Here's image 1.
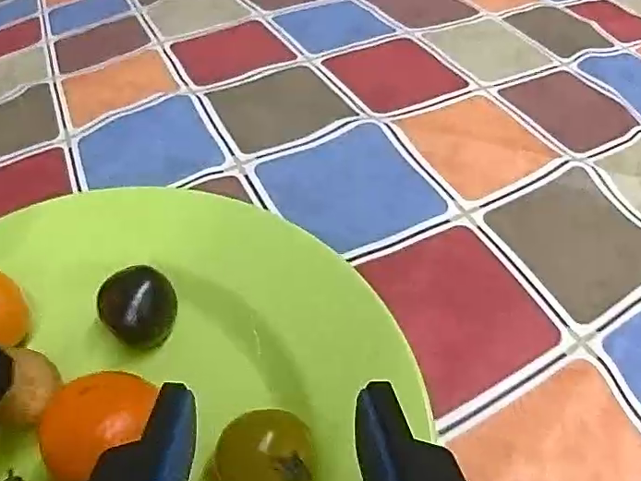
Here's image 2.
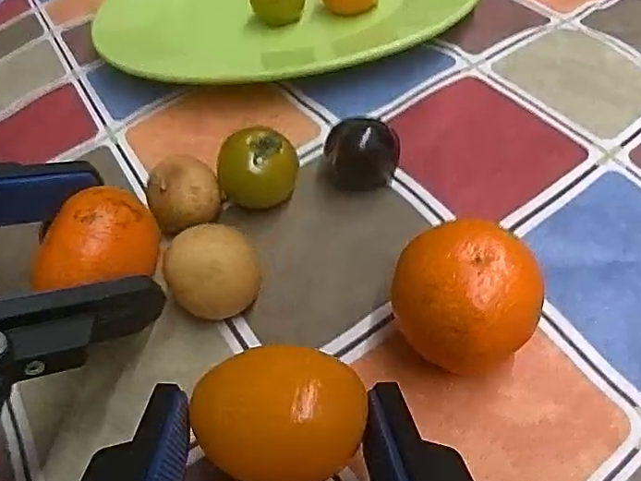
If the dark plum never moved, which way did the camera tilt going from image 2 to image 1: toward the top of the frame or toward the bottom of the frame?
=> toward the top of the frame
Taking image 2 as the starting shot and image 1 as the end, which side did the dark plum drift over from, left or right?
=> right
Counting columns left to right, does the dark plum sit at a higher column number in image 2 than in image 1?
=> yes
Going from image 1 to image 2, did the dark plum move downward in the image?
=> no
